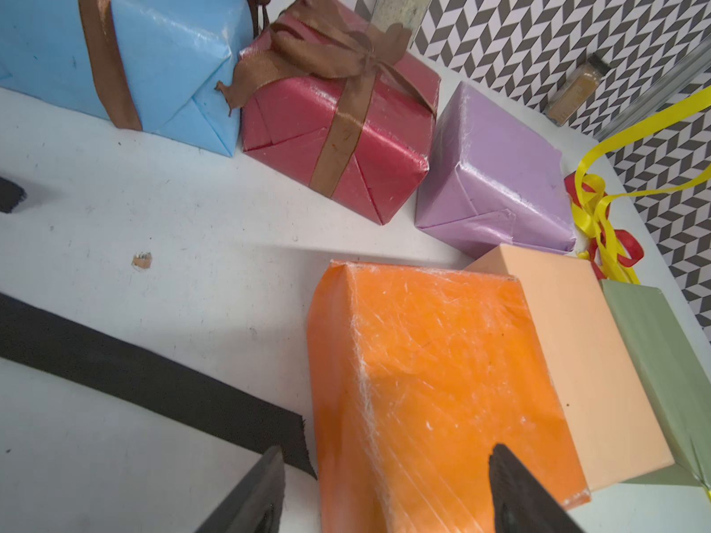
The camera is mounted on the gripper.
Question: Estimate the sideways and vertical offset of the brown ribbon located at 359,54 from the gripper's line of sight. Measure in mm.
Answer: 3 millimetres left; 129 millimetres up

Question: How far must the jaws travel forward to reach the level of the light blue box located at 181,39, in mm?
Answer: 148 millimetres

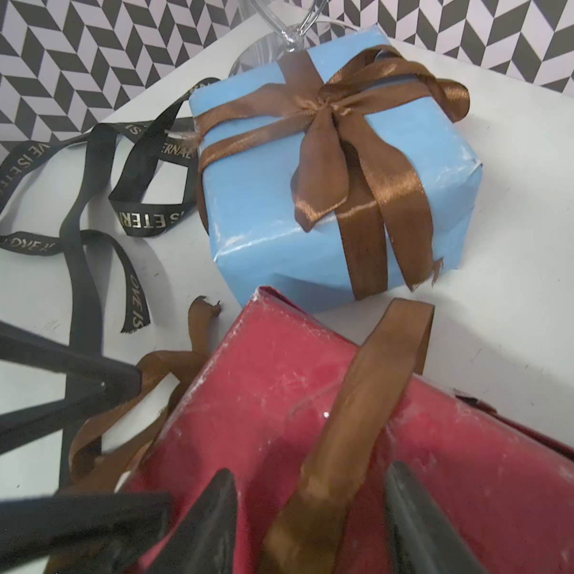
Question: Estimate the sideways and vertical offset of the light blue box located at 265,252 from the gripper's line of sight. Measure in mm.
Answer: 15 millimetres left; 35 millimetres up

Question: How far must the jaws travel forward to reach the level of the light blue box located at 265,252, in mm?
Answer: 91 millimetres

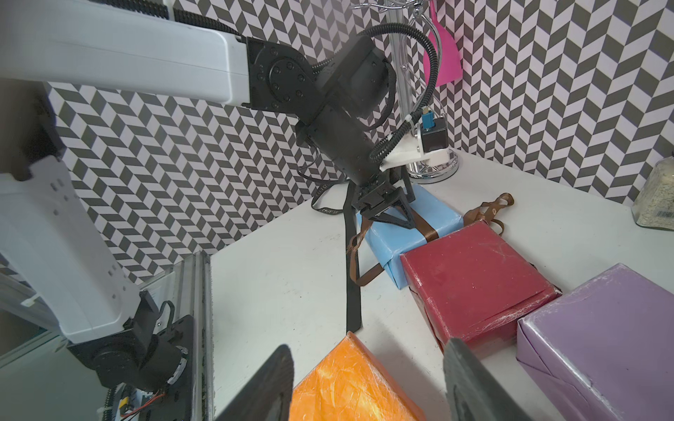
Question: How far must the jaws travel forward to reach the level of the dark red box located at 476,285, in mm?
Answer: 157 millimetres

